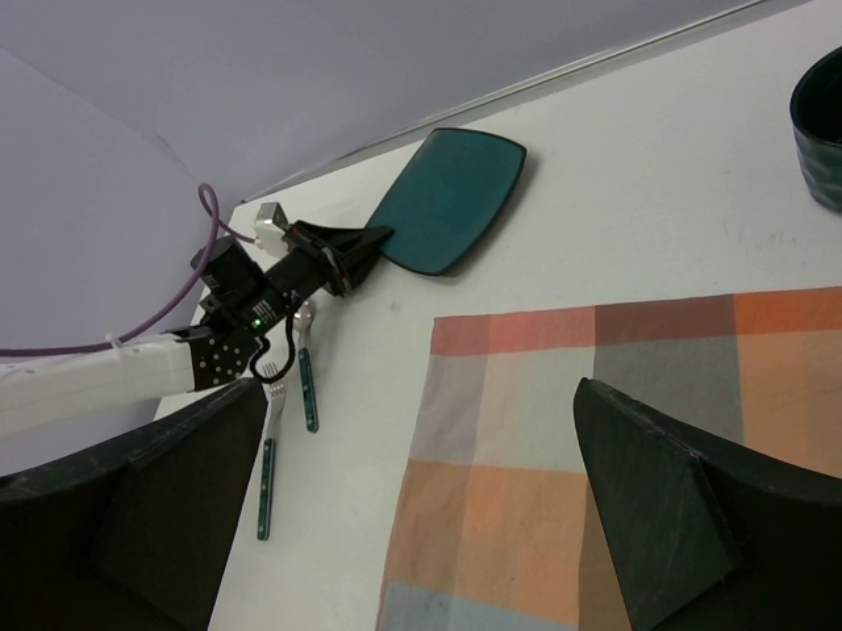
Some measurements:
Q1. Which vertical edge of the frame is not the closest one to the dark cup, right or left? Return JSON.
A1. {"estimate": "left"}

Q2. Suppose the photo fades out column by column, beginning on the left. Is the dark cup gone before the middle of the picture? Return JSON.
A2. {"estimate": "no"}

